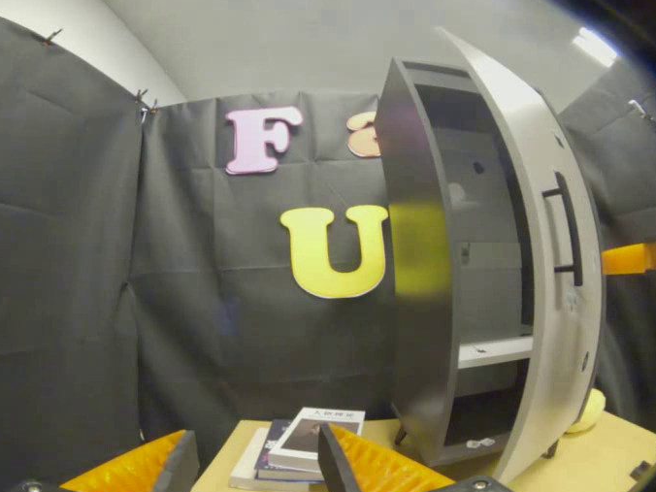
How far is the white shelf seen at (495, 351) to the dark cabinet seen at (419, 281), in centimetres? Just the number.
21.7

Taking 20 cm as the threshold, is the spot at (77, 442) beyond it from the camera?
yep

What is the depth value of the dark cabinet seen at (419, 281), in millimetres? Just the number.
598

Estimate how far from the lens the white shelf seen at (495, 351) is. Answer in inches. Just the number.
18.3

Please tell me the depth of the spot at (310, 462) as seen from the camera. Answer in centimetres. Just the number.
45.7

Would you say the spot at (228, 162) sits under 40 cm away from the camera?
nope

